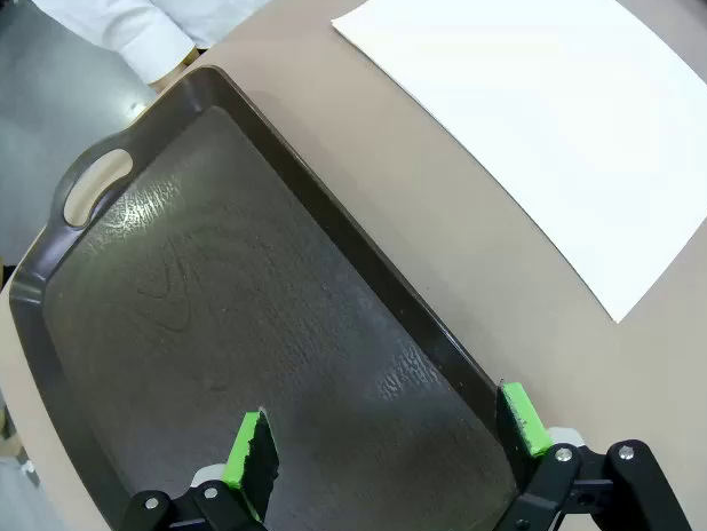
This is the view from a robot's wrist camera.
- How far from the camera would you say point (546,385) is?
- I'd estimate 21.9 cm.
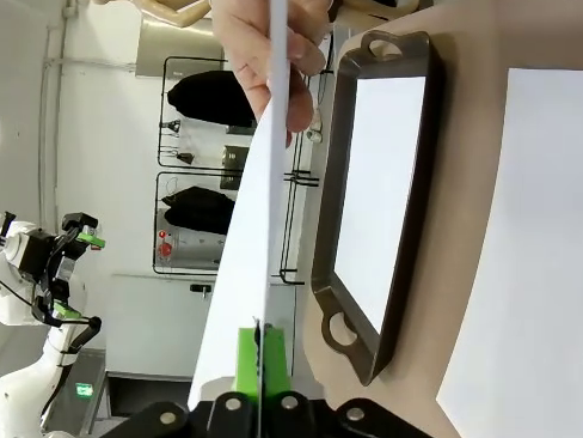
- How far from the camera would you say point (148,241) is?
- I'd estimate 429.1 cm.
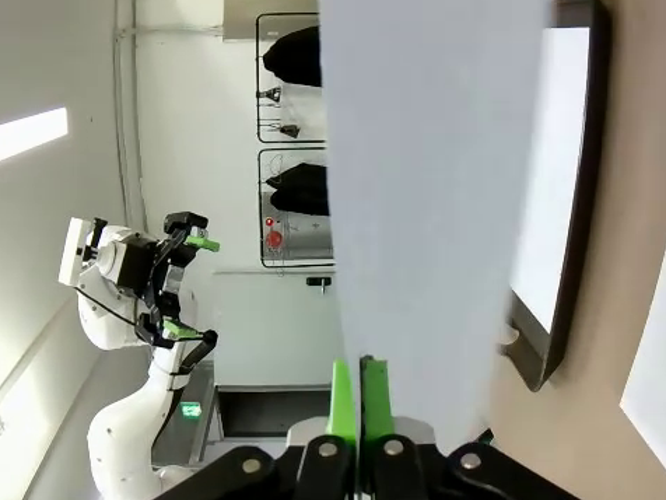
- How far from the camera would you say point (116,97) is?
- I'd estimate 374.8 cm.
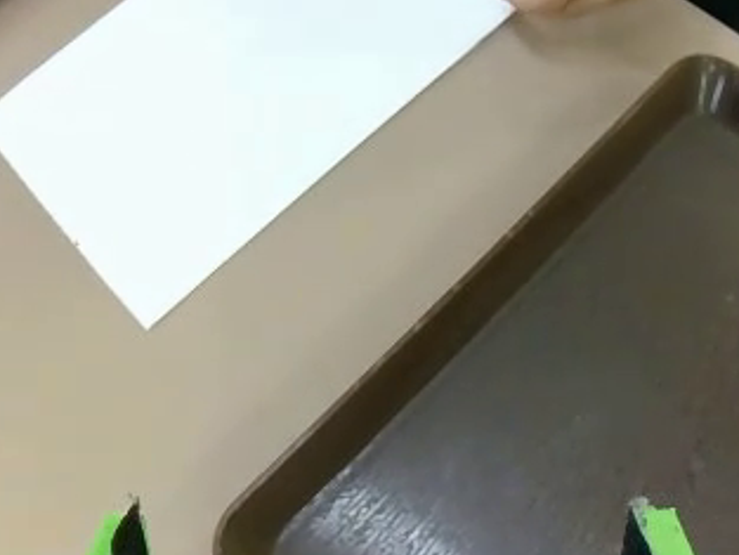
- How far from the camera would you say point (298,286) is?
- I'd estimate 45.5 cm.
